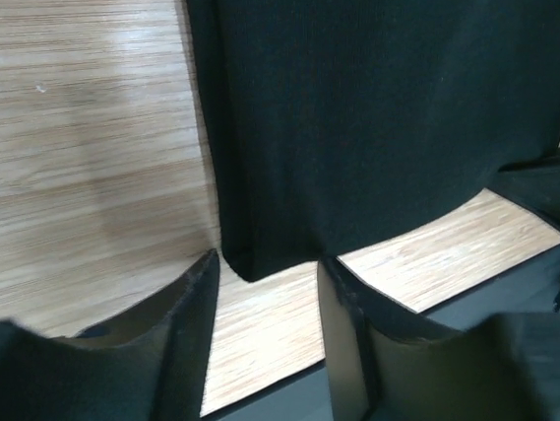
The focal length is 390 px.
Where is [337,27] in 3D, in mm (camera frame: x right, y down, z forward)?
(19, -62, 131)

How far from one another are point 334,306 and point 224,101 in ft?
0.241

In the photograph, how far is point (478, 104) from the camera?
18.2cm

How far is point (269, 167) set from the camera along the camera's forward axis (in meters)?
0.138

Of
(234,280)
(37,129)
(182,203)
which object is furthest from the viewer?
(234,280)

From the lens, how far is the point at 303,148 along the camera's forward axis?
0.466ft

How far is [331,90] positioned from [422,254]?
0.124m

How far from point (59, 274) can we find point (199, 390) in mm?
62

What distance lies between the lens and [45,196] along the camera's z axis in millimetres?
114

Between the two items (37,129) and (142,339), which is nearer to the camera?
(142,339)

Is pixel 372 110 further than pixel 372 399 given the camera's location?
Yes

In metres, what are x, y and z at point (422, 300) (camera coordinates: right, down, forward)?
(0.089, 0.056, 0.240)

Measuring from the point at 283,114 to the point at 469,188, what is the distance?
0.380ft

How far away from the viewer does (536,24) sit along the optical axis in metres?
0.189

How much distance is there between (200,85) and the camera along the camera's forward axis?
4.81 inches

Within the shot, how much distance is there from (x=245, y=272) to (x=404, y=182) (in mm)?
79

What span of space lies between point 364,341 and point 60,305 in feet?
0.352

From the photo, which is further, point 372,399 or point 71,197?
point 71,197

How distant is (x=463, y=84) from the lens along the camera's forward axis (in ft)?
0.566

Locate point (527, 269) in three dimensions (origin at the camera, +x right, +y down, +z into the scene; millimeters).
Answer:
(187, 45, 291)

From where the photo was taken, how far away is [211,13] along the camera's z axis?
11.5 centimetres

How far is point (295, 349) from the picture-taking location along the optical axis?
0.198 m

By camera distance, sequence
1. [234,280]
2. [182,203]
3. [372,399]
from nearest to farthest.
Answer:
[372,399] → [182,203] → [234,280]
